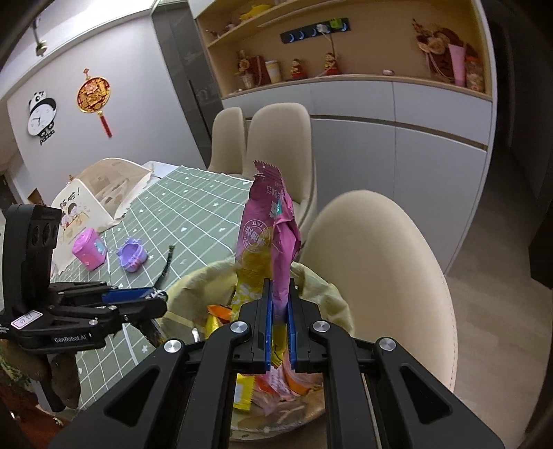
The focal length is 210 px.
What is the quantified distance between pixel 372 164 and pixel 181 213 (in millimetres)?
854

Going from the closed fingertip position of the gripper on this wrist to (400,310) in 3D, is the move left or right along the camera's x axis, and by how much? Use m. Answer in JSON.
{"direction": "right", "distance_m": 0.093}

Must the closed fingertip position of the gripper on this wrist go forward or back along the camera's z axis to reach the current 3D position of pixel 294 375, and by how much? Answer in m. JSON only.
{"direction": "forward", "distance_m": 0.067}

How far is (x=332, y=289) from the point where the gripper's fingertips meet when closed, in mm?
134

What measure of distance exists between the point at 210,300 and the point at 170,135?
2.272m

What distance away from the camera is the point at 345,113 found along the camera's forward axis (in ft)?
2.762

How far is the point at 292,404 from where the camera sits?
16.4 cm

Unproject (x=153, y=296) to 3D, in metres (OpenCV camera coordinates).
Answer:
(-0.120, 0.062, 0.176)

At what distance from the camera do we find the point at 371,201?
0.214m

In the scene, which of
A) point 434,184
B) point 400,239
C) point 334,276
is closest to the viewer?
point 400,239

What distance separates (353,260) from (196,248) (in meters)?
0.288

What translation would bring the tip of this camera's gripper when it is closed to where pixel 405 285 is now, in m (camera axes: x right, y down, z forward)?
(0.098, 0.004, 0.010)

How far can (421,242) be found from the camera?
0.149m

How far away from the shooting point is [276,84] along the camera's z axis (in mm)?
994

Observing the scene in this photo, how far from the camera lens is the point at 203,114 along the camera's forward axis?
5.508 feet

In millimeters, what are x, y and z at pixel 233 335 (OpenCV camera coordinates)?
(-17, 39, 73)

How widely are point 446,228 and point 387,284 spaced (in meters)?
0.939

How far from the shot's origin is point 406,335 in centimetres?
11.8

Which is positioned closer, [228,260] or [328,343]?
[328,343]

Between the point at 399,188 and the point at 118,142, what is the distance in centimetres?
236.4

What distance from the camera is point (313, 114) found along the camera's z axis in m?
0.966

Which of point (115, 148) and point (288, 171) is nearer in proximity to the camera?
point (288, 171)

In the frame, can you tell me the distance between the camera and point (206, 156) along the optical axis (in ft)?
7.083

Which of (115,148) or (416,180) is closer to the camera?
(416,180)

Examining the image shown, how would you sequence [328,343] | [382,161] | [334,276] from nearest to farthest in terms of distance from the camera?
[328,343] → [334,276] → [382,161]

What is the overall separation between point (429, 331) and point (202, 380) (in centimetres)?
13.6

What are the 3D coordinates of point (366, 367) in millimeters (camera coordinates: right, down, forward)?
(33, 50, 62)
